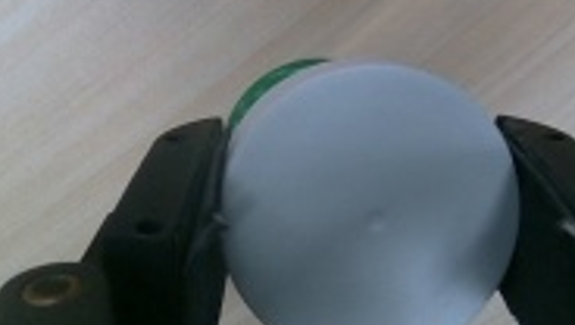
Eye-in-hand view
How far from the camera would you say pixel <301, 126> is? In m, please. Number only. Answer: 0.089
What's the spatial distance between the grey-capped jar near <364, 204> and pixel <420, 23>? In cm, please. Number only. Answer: 15.4
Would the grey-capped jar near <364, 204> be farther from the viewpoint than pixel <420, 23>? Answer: No.
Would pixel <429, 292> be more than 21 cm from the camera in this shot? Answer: No.
